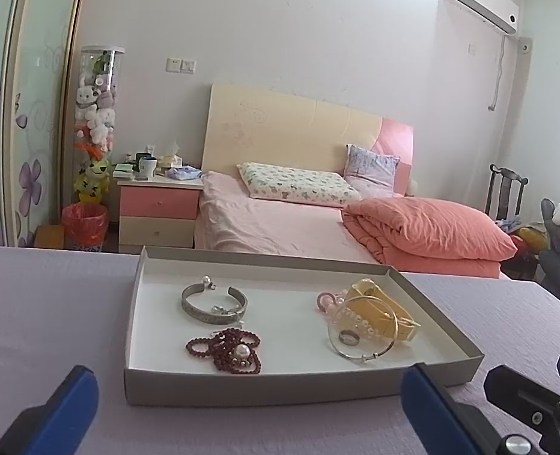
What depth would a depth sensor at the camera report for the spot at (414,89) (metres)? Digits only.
2.53
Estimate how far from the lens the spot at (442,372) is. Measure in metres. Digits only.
0.29
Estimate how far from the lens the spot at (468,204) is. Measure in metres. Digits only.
3.07
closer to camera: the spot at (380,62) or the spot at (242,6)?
spot at (242,6)
